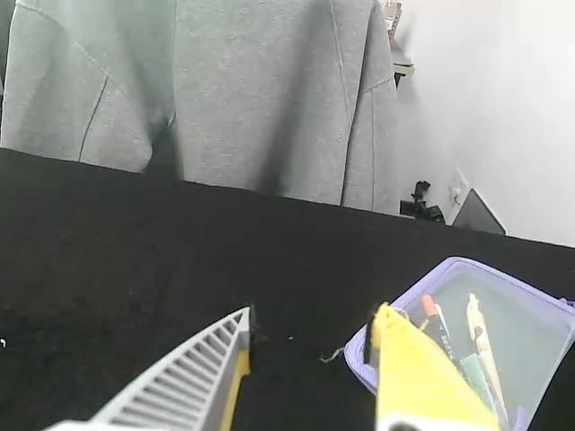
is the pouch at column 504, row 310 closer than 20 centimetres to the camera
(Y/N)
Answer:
N
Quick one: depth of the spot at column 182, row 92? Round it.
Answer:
56 centimetres
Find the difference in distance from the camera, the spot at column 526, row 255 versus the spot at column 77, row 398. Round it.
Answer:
22 centimetres
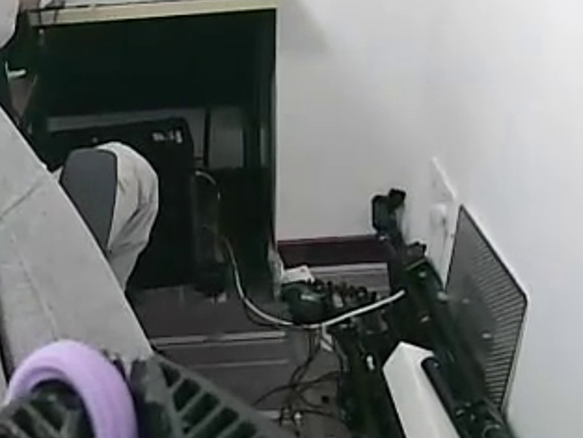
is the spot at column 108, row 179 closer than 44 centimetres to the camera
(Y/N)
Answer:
N
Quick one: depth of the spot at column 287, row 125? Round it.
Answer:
177 centimetres
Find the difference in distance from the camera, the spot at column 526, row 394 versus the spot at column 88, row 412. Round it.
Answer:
117 centimetres
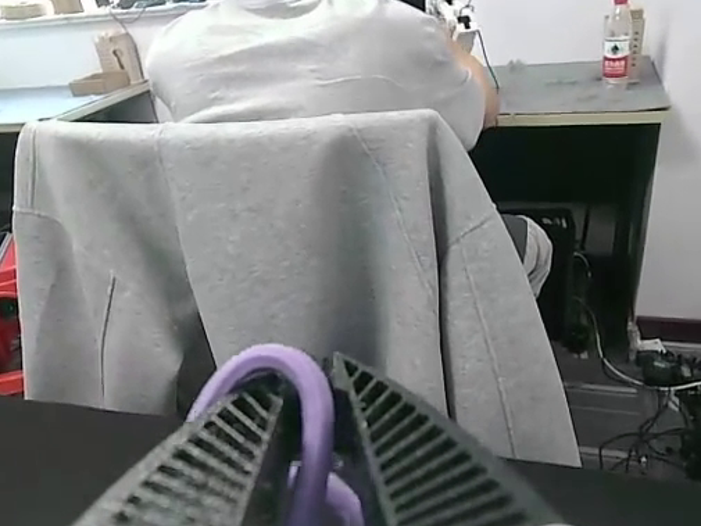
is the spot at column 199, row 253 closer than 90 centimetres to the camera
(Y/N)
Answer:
Y
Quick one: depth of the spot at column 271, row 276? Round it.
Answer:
62 centimetres
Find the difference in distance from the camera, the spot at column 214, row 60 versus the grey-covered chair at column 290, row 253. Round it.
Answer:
20 centimetres
